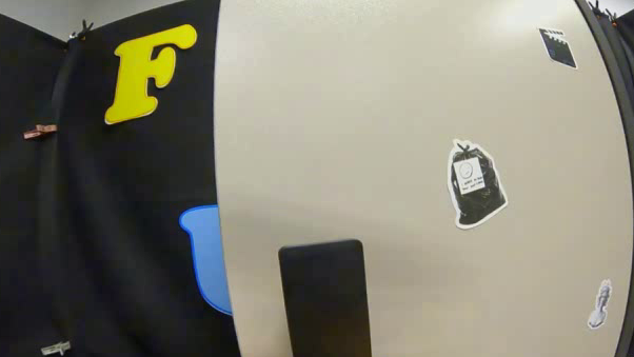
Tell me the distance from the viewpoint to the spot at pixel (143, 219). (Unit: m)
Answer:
Roughly 0.703 m
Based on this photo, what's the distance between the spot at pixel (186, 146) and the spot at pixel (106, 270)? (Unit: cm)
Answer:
Roughly 38.0 cm
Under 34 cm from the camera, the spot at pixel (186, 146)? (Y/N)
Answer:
N
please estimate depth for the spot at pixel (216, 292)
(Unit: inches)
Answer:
Roughly 25.1 in
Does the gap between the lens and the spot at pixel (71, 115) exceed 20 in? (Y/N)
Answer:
Y
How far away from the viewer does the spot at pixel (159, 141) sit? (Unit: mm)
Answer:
Roughly 731 mm
